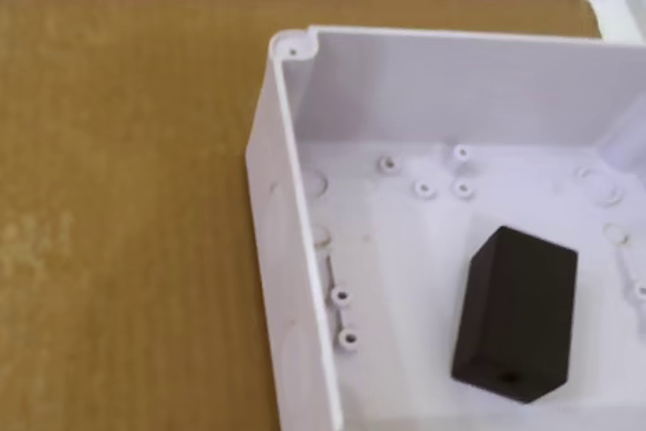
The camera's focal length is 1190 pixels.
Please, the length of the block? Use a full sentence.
The longest visible dimension of the block is 3.7 cm.
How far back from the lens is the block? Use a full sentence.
The depth of the block is 25.2 cm.
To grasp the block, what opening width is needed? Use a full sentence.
The real-world width of the block is close to 2.4 cm.
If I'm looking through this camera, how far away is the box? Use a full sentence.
The box is at a depth of 23.6 cm.
